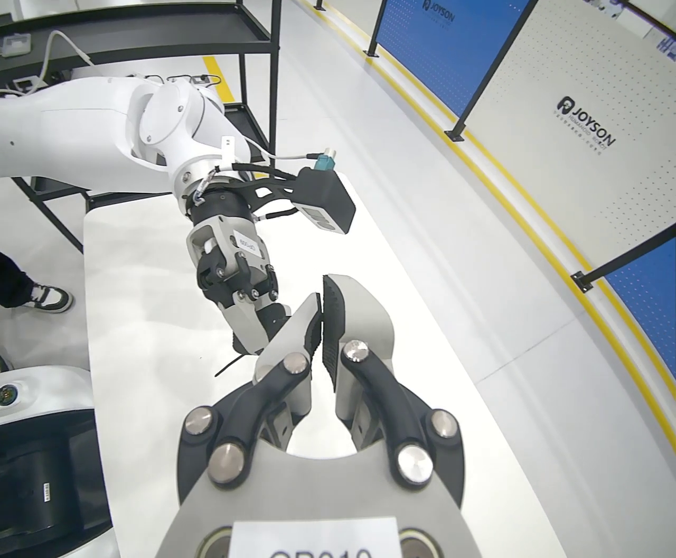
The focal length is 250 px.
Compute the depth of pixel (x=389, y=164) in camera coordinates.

1.68 m

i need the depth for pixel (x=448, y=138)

1.92 m

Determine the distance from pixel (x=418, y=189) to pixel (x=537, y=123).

0.85 m

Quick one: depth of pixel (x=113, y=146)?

0.23 m

